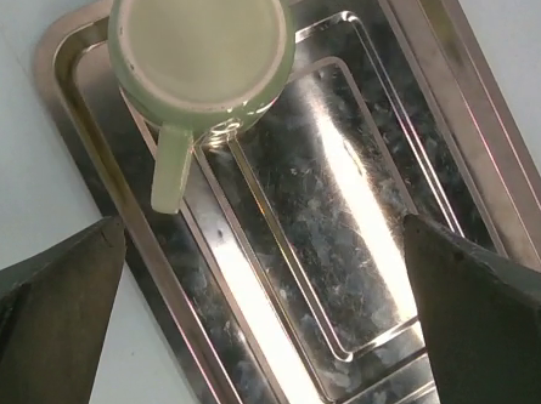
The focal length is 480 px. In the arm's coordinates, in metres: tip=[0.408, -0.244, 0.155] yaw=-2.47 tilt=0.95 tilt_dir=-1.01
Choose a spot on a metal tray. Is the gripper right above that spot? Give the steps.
Metal tray: at (274, 285)
Going straight down, the gripper lands at: (230, 212)
Offset right in the picture ~ 0.028 m
Offset up in the picture ~ -0.045 m
Picture right, in the arm's axes = (cos(yaw), sin(yaw)) = (cos(-2.47), sin(-2.47)) = (-0.783, -0.622)
Picture up, in the arm's axes = (-sin(yaw), cos(yaw)) = (0.622, -0.783)
Move = offset right * picture right + offset up * picture up = 0.028 * (-0.783, -0.622) + (-0.045) * (0.622, -0.783) = (-0.050, 0.018) m
New position = tip + move = (0.408, -0.244) + (-0.050, 0.018) = (0.358, -0.226) m
Distance to move = sqrt((-0.050)**2 + 0.018**2) = 0.053 m
Lined up (within 0.02 m)? 0.053 >= 0.02, so no
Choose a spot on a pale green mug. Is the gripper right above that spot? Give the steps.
Pale green mug: at (201, 32)
Going straight down, the gripper lands at: (230, 212)
Offset right in the picture ~ -0.019 m
Offset up in the picture ~ 0.080 m
Picture right, in the arm's axes = (cos(yaw), sin(yaw)) = (cos(-2.47), sin(-2.47)) = (-0.783, -0.622)
Picture up, in the arm's axes = (-sin(yaw), cos(yaw)) = (0.622, -0.783)
Move = offset right * picture right + offset up * picture up = -0.019 * (-0.783, -0.622) + 0.080 * (0.622, -0.783) = (0.065, -0.051) m
New position = tip + move = (0.408, -0.244) + (0.065, -0.051) = (0.473, -0.295) m
Distance to move = sqrt(0.065**2 + (-0.051)**2) = 0.083 m
Lined up (within 0.02 m)? 0.083 >= 0.02, so no
